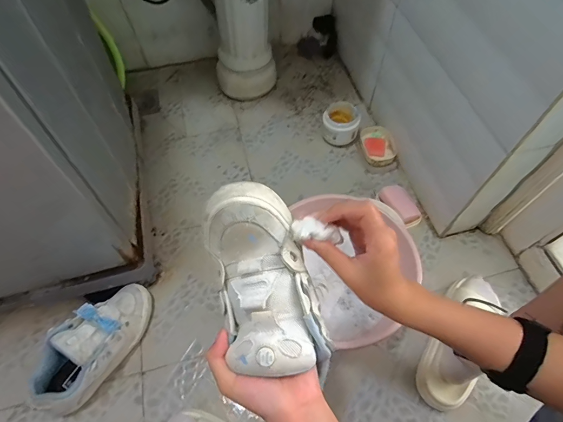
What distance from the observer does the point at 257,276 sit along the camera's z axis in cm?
31.4

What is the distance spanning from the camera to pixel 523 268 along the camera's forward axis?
30.12 inches

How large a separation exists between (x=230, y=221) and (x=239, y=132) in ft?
2.488

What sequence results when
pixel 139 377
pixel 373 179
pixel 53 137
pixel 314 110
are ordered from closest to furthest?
pixel 53 137 → pixel 139 377 → pixel 373 179 → pixel 314 110

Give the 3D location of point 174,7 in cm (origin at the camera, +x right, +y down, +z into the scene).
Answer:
(-32.7, -62.6, 107.1)

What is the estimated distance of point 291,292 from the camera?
12.39 inches

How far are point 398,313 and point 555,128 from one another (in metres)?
0.494

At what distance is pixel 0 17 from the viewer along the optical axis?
1.241ft

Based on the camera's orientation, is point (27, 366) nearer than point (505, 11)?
No

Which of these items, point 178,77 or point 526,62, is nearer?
point 526,62

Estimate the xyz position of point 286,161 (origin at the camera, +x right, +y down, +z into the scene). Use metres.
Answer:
(0.016, -0.138, 0.955)

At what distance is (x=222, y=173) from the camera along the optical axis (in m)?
0.956

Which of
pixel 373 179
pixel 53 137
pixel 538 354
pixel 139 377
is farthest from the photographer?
pixel 373 179

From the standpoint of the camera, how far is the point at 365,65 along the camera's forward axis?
40.91 inches

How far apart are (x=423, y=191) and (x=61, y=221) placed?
77.9cm

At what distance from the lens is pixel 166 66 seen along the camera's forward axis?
1.177 m

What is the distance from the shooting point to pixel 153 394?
0.644 meters

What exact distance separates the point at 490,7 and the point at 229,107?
28.84 inches

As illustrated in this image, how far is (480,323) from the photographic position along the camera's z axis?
0.322 metres

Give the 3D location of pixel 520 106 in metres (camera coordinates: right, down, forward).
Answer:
(0.374, -0.164, 0.524)

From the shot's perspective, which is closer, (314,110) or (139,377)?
(139,377)

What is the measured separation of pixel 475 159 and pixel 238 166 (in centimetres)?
60.0

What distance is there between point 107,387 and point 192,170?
0.540 m
